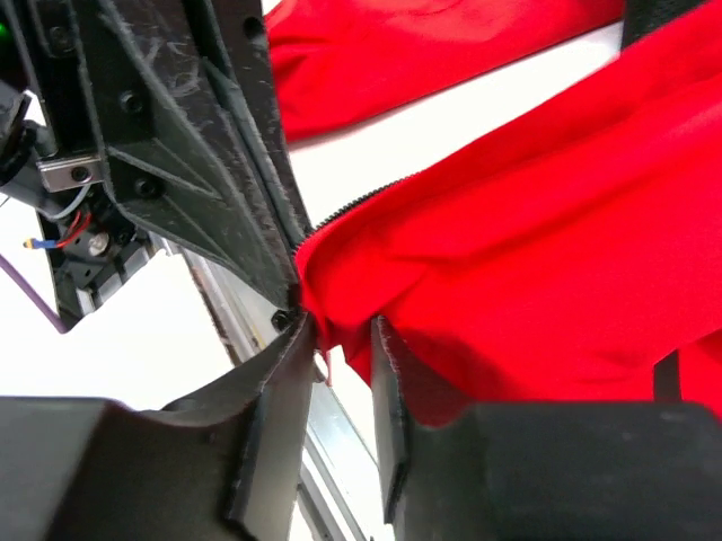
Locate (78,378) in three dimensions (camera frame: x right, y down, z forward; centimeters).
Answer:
(-20.2, 7.2, 31.1)

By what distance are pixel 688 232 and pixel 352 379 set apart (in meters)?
0.151

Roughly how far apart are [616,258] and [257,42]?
12.9cm

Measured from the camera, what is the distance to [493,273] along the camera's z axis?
0.143 metres

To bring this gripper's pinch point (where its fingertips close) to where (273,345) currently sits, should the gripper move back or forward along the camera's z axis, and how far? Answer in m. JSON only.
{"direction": "back", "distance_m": 0.036}

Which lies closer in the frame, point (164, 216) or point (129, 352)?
point (164, 216)

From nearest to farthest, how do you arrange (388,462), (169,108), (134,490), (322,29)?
(134,490), (388,462), (169,108), (322,29)

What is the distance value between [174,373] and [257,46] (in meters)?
0.208

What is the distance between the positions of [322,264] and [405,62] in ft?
0.560

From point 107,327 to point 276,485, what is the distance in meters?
0.287

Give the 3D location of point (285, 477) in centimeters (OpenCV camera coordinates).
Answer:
(-1.6, 4.3, 9.4)

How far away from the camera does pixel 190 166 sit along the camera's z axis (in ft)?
0.464

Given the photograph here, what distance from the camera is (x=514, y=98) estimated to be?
235 mm

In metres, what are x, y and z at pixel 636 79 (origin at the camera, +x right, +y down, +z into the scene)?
(0.084, -0.061, 0.134)

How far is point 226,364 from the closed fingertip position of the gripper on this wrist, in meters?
0.133

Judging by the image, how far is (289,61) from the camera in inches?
11.03

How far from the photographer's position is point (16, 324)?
1.218 ft

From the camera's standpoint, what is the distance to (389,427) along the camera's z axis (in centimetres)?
9.4

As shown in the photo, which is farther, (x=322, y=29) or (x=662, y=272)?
(x=322, y=29)

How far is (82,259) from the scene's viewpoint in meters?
0.352

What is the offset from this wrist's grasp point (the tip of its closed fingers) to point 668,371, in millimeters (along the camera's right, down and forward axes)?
(116, 17, 6)

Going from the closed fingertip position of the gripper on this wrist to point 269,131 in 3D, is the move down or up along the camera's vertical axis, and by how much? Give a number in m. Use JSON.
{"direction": "up", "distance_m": 0.061}

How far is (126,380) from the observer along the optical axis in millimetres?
289

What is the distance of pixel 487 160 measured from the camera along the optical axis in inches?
5.54

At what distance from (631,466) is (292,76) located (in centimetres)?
29.4

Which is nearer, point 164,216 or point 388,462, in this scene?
point 388,462

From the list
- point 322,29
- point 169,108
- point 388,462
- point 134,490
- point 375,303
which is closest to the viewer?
point 134,490
